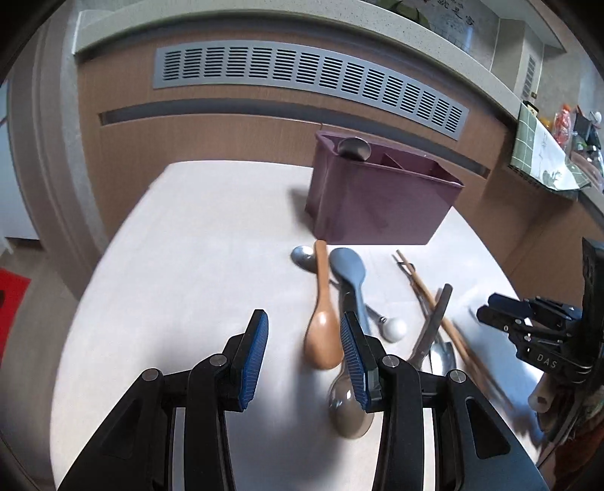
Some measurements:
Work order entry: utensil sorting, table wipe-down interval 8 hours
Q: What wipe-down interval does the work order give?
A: The work order gives a wipe-down interval of 8 hours.
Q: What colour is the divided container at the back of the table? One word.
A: Purple
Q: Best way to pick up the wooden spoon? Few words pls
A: Grip it by the handle.
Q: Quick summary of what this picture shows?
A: A wrist-camera view of black gripper jaws over a white table with a pile of spoons and other utensils, a divided bin behind them, and a second gripper at the right.
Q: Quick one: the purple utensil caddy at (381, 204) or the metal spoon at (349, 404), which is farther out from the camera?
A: purple utensil caddy
